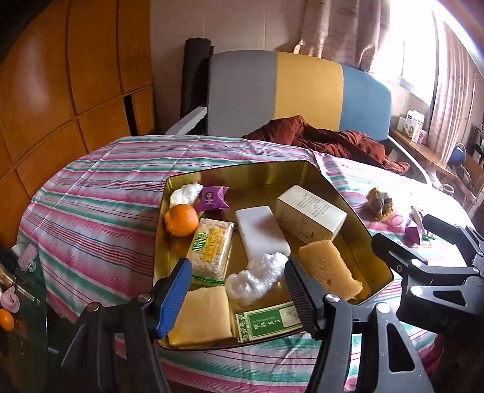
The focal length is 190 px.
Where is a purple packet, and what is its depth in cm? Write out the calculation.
Location: (212, 195)
Endpoints: (211, 186), (212, 210)
Size in the image = sqrt((212 - 211)^2 + (210 - 186)^2) = 24 px
Real size ≈ 4.1 cm
Distance = focal length * real size / size in the image = 190 * 4.1 / 24 = 32.5 cm
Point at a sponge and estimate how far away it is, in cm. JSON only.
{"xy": [321, 261], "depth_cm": 17.8}
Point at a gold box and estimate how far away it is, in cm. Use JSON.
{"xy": [254, 184], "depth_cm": 36.2}
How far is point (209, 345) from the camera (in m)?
0.144
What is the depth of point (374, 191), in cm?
29.3
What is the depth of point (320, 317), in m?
0.066
